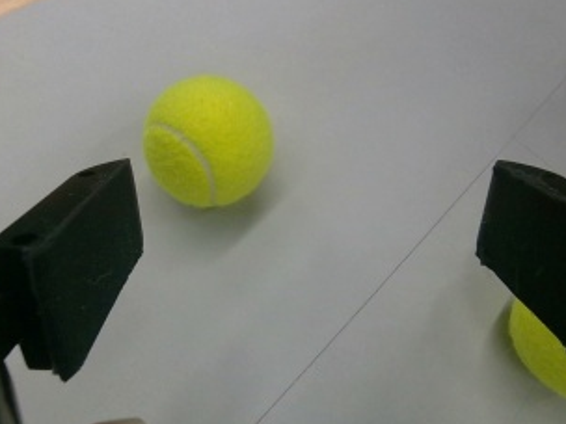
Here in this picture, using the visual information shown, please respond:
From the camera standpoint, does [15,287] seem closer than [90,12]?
Yes

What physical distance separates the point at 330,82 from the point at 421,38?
9.3 centimetres

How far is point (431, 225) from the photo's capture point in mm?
244

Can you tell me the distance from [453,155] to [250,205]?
0.14 metres

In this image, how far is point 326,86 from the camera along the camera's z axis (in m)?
0.28

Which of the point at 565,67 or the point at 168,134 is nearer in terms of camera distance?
the point at 168,134

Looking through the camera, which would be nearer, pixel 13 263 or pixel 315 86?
pixel 13 263

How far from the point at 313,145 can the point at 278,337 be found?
11.9 cm

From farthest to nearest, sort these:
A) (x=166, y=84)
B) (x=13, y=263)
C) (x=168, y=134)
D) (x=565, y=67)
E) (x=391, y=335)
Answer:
(x=565, y=67)
(x=166, y=84)
(x=391, y=335)
(x=168, y=134)
(x=13, y=263)

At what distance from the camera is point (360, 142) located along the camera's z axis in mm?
262

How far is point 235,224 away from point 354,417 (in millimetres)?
116

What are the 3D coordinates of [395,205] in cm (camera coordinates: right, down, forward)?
(6.9, -0.4, 24.6)

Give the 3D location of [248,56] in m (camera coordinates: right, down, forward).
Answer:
(-0.024, -0.107, 0.280)

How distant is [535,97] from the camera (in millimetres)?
302

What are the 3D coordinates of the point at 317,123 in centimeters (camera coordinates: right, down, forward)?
(2.2, -5.8, 26.4)

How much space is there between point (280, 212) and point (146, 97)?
0.11m

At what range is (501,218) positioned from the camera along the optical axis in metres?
0.09

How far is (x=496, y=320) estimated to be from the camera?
0.22m

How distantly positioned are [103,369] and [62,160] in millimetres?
120

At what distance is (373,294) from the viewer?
0.723ft

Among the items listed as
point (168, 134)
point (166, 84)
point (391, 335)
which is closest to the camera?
point (168, 134)

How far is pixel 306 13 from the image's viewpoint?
0.30 m

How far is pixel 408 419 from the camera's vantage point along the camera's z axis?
0.20m
